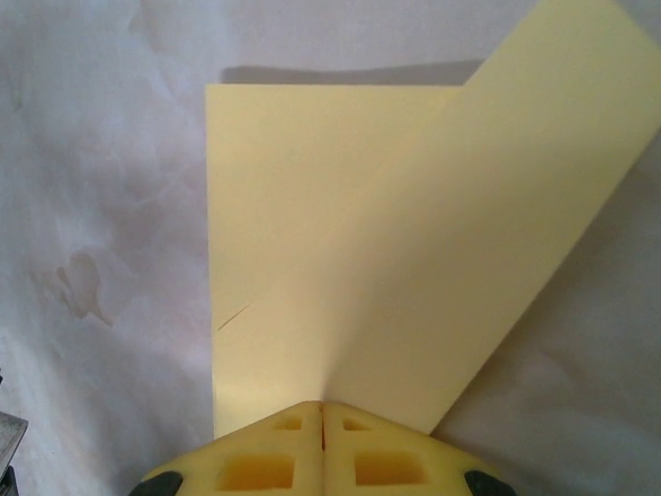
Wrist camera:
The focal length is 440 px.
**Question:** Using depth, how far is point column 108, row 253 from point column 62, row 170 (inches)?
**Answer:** Around 1.5 in.

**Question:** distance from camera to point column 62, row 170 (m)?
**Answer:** Around 0.156 m.

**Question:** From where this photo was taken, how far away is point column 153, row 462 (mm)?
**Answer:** Around 152 mm.

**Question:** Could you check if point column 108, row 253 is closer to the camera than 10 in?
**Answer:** Yes.

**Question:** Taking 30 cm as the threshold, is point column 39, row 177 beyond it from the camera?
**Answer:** No.

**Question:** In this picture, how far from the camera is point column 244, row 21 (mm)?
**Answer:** Around 88 mm.

